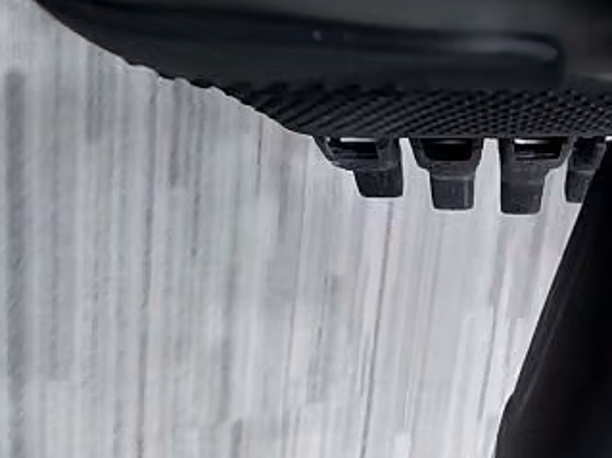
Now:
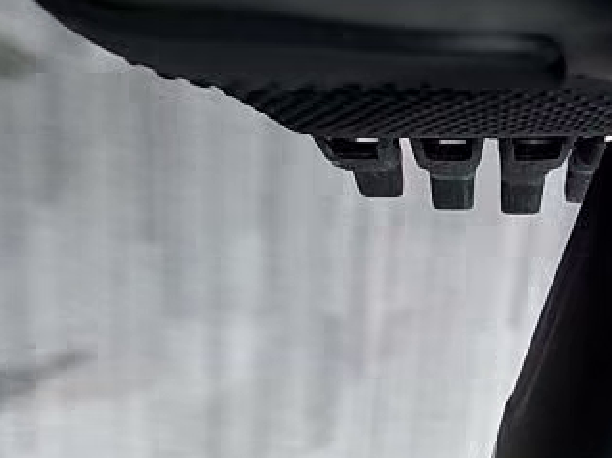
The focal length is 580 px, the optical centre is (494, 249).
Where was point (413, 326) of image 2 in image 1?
[407, 291]
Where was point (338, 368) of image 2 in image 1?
[340, 324]
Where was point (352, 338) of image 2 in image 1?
[353, 296]
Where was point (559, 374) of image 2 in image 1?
on the gripper
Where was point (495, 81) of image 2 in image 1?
on the gripper
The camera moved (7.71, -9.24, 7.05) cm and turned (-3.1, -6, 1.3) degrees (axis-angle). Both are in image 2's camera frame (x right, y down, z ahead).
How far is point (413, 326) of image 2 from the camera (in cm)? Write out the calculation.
Match in image 1: (407, 291)
Lens distortion: small
Without the rotation = (407, 291) rotated by (3.1, 6, -1.3) degrees = (469, 261)
Disparity in y = 261 − 326 = -65 px
Pixels from centre = 261 − 249 = 12 px
Depth = (focal length × move down − pixels from centre × move ahead) / disparity = (580 × (-9.24) − 12 × 7.05) / (-65) = (-5359.2 − 84.6) / (-65) = -5443.8 / (-65) = 83.8 cm
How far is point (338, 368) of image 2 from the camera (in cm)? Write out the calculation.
Match in image 1: (340, 324)
Lens distortion: small
Without the rotation = (340, 324) rotated by (3.1, 6, -1.3) degrees = (405, 294)
Disparity in y = 294 − 368 = -74 px
Pixels from centre = 294 − 249 = 45 px
Depth = (focal length × move down − pixels from centre × move ahead) / disparity = (580 × (-9.24) − 45 × 7.05) / (-74) = (-5359.2 − 317.25) / (-74) = -5676.45 / (-74) = 76.7 cm
